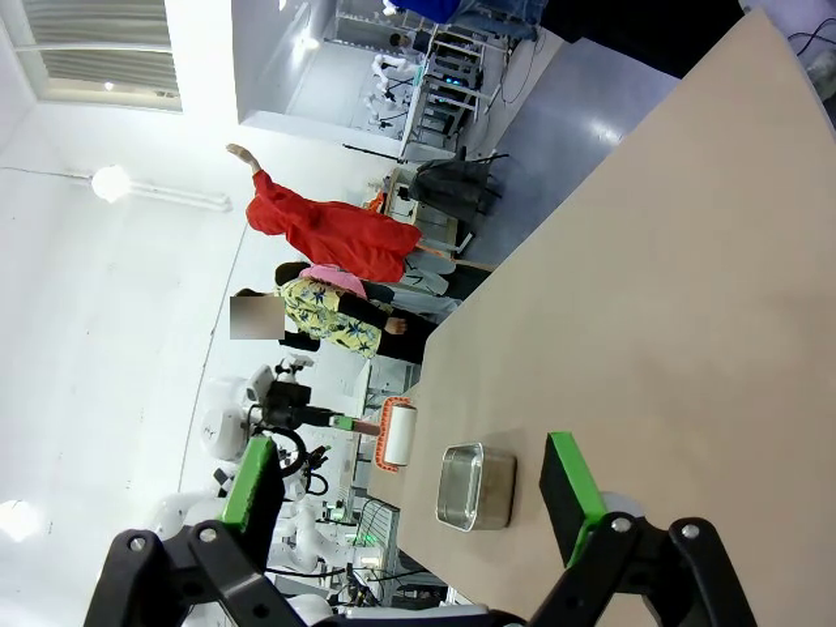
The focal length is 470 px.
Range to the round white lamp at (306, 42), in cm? 403.0
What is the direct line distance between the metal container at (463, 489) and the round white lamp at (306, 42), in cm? 462.2
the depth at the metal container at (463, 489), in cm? 75.9
